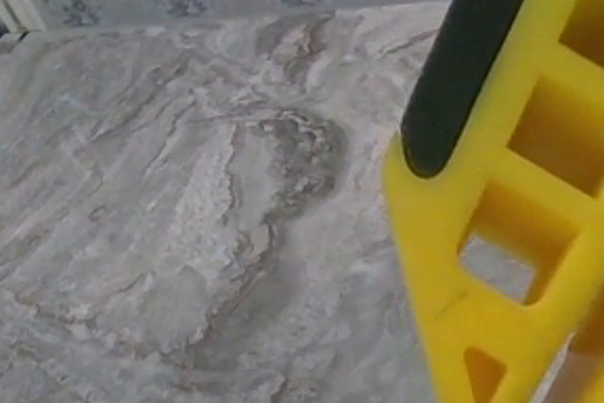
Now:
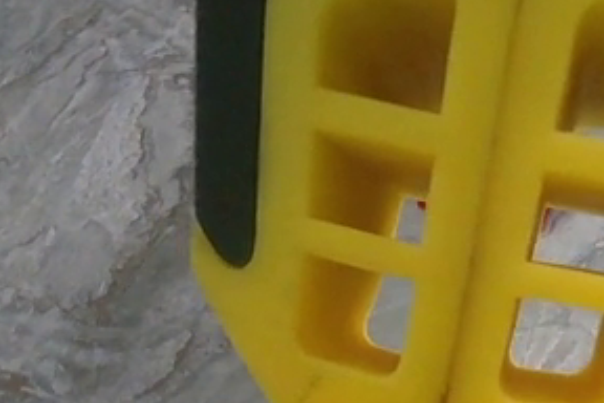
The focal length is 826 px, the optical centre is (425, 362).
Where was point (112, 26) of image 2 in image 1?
[199, 75]
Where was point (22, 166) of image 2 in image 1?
[119, 214]
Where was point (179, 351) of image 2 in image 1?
[273, 395]
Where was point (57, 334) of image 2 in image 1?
[158, 378]
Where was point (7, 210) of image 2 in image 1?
[107, 257]
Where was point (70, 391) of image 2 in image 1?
out of view
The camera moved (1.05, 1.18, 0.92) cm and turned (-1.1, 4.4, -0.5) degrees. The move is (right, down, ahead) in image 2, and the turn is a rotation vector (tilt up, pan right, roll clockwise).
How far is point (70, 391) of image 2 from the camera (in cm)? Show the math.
Same point in image 1: out of view, so can't triangulate
Depth by eye ≈ 36.3 cm
